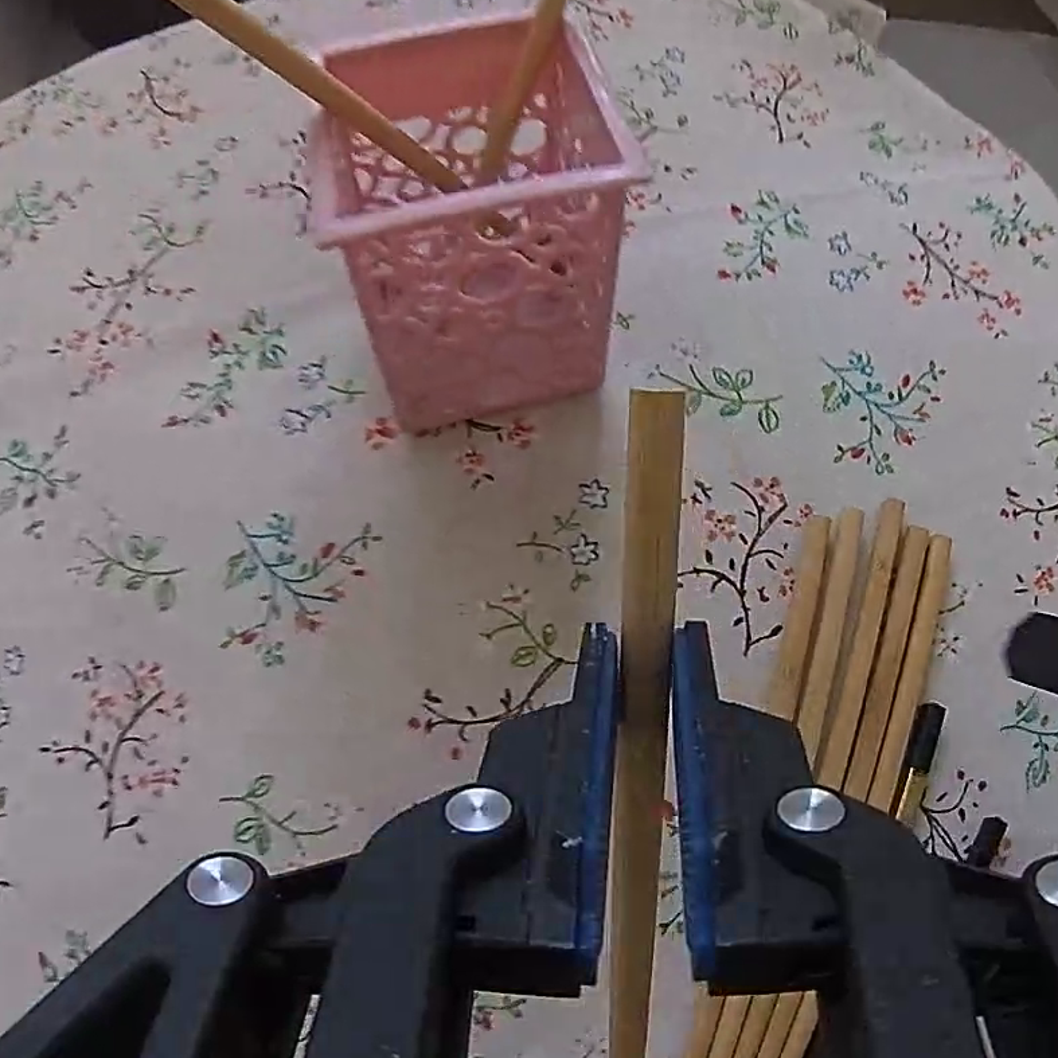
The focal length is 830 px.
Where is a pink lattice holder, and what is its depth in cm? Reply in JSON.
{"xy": [483, 293], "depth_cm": 20.9}
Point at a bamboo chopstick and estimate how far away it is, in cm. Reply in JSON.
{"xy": [408, 153], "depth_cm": 19.8}
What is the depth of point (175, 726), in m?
0.206
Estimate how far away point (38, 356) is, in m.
0.252
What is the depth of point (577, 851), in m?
0.073
